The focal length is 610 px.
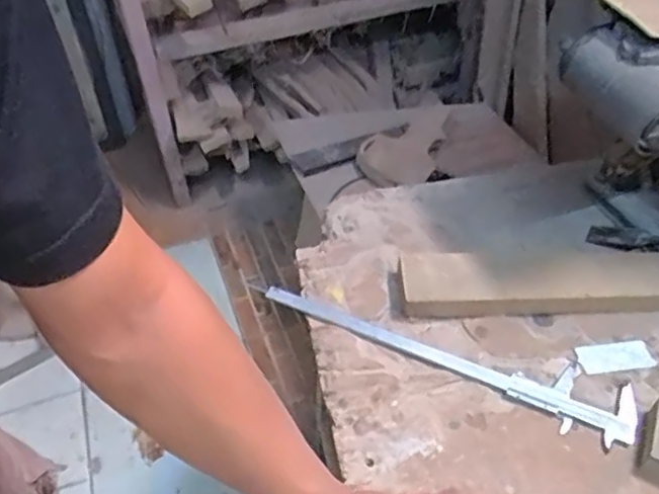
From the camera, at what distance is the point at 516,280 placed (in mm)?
684

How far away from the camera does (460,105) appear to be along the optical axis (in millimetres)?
1682

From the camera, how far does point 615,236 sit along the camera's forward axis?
29.55 inches

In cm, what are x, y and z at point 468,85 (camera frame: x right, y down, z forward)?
(37.1, -43.3, 165.8)

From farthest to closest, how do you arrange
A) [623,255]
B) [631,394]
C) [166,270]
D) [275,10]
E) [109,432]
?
[275,10], [109,432], [623,255], [631,394], [166,270]

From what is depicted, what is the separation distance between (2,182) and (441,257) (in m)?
0.52

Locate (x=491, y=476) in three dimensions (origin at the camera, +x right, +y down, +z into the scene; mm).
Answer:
(146, 208, 561)

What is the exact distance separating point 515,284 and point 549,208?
6.81 inches

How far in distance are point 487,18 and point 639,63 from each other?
1.04 metres

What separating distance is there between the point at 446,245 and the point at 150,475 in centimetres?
86.2

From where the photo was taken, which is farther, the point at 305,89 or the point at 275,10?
the point at 305,89

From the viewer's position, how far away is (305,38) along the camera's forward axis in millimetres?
1578

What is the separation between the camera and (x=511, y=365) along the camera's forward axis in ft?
2.10

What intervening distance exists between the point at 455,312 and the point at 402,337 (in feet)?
0.22

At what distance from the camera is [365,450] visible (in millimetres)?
572

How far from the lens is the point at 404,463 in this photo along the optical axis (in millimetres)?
566

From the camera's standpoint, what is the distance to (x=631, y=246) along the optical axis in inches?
29.12

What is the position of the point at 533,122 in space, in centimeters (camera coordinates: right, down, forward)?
(47.8, -29.1, 145.9)

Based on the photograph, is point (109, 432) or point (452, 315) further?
point (109, 432)

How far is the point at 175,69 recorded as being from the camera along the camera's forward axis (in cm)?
150.9

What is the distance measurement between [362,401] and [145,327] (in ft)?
1.08

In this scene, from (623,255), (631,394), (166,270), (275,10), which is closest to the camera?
(166,270)

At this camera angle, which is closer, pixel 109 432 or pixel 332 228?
pixel 332 228
